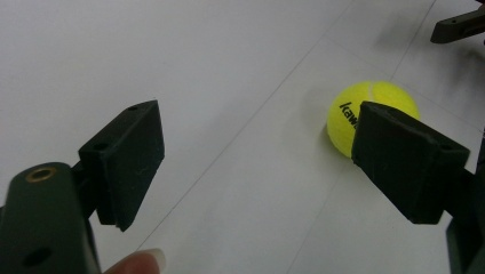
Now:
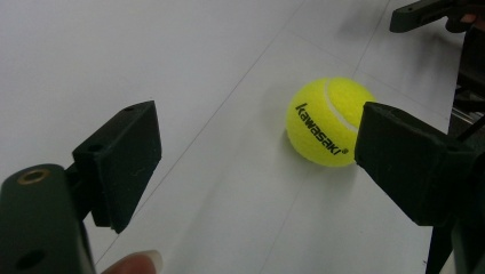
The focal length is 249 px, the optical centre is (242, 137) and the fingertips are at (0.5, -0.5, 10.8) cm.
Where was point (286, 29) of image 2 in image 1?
[326, 36]
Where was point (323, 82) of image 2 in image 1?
[366, 84]
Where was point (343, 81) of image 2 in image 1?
[386, 85]
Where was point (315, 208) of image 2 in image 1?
[350, 201]
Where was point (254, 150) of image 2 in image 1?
[295, 144]
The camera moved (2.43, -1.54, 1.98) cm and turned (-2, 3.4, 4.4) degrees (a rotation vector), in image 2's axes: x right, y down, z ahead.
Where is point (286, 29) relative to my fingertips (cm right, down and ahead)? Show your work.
Match in image 1: (326, 36)
Lens distortion: small
Without the rotation = (326, 36) rotated by (2, -3.4, -4.4) degrees = (303, 22)
Shift in x = 303 − 286 = 17 px
Pixels from centre = 303 − 242 = 61 px
Depth = (focal length × move right − pixels from centre × move ahead) / shift = (249 × 2.43 − 61 × 1.98) / 17 = (605.07 − 120.78) / 17 = 484.29 / 17 = 28.5 cm
Right of the camera ≈ 5.1 cm
Down from the camera ≈ -12.5 cm
Offset = (right, down, depth) − fingertips = (5.1, -12.5, 28.5) − (0.5, -0.5, 10.8) = (4.6, -12.0, 17.7) cm
Would closing now pinch that exact spot? no
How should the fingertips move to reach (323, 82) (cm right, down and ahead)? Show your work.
Match in image 1: (366, 84)
Lens distortion: small, but the shift is too small to rely on once the turn is undone
Depth ≈ 17.6 cm
Right of the camera = (x − centre x) × depth / focal length = (323 − 242) × 17.6 / 249 = 5.7 cm
Down from the camera = (y − centre y) × depth / focal length = (82 − 137) × 17.6 / 249 = -3.9 cm
Offset = (right, down, depth) − fingertips = (5.7, -3.9, 17.6) − (0.5, -0.5, 10.8) = (5.2, -3.4, 6.8) cm
Would closing now pinch that exact spot? no
